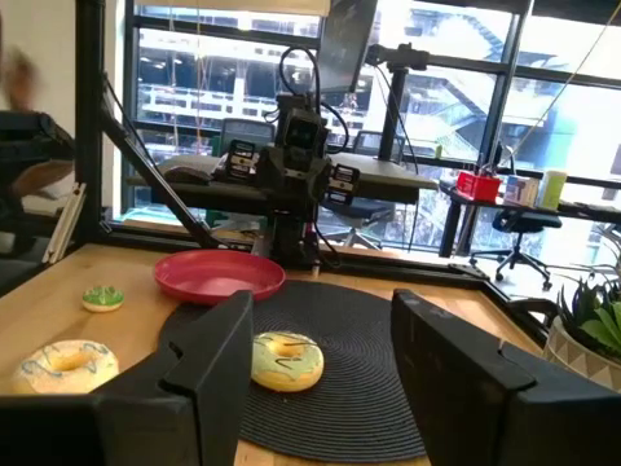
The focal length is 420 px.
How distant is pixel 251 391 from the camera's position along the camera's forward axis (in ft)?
1.353

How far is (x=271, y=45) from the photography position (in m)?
3.202

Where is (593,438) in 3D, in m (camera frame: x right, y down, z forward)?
(0.030, 0.022, 0.046)

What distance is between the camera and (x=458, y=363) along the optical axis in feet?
0.238

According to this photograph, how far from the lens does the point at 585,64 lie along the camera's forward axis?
3.311 m

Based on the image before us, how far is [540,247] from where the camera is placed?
3.643m

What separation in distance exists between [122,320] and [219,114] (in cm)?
306.0

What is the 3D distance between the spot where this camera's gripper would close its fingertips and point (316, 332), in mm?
452

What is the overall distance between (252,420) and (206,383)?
343 millimetres

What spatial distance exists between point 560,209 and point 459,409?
9.147ft

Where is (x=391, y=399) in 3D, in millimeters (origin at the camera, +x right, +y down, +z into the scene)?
(82, 171, 436)

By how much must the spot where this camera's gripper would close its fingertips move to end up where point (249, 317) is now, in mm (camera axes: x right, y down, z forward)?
(-18, 0, -16)

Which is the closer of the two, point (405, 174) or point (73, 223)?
point (73, 223)

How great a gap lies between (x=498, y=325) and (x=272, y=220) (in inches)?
15.92

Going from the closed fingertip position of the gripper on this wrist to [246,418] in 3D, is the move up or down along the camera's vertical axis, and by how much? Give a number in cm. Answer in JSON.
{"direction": "down", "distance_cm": 14.8}

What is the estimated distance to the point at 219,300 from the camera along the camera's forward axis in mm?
556

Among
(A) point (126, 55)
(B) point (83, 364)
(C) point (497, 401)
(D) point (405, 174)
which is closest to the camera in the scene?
(C) point (497, 401)

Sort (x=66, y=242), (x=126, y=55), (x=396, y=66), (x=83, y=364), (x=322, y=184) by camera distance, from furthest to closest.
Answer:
(x=126, y=55)
(x=396, y=66)
(x=66, y=242)
(x=322, y=184)
(x=83, y=364)

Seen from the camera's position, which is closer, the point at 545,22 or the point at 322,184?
the point at 322,184

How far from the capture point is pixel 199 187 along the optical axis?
2.919ft

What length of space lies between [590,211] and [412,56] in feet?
5.426

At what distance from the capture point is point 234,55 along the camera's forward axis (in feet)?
10.557

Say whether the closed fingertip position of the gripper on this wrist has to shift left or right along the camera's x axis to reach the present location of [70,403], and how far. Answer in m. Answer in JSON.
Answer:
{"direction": "left", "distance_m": 0.025}

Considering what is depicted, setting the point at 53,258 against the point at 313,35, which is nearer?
the point at 53,258

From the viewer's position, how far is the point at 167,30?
316.7cm

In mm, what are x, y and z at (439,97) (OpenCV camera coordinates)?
(1019, -1078, 3413)

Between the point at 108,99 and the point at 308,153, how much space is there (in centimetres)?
36.9
